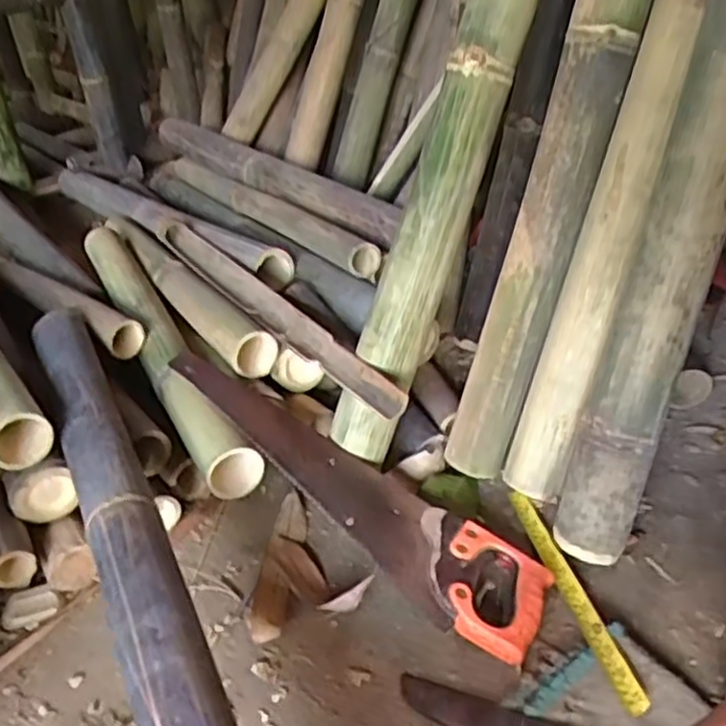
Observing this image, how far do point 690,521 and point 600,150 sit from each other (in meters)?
0.409

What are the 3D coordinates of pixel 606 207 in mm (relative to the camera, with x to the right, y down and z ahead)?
(248, -158, 762)

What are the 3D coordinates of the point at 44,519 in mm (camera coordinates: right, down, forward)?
(-338, 166, 796)

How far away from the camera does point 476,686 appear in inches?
26.63

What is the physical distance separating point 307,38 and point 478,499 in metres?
1.134

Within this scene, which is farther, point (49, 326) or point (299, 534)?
point (49, 326)

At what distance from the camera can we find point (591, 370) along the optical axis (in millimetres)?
781

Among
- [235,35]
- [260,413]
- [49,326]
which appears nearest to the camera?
[260,413]

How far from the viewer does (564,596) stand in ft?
2.441

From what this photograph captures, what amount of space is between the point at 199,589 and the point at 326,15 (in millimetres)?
1179

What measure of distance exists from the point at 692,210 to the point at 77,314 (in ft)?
2.397

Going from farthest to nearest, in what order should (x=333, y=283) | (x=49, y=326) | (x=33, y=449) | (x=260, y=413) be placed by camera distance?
(x=333, y=283) → (x=49, y=326) → (x=260, y=413) → (x=33, y=449)

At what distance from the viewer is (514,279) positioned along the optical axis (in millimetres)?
797

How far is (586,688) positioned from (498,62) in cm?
59.3

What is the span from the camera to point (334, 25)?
1.486 m

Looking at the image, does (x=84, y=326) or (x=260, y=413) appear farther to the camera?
(x=84, y=326)

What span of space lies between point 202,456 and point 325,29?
1.048 m

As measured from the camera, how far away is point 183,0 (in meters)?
2.066

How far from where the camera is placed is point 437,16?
1.412 meters

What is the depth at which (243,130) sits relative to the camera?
1.683 metres

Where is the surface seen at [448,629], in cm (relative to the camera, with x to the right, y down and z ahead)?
(8.0, 24.8, 69.7)

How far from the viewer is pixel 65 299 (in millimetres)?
1023

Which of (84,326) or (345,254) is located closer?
(84,326)
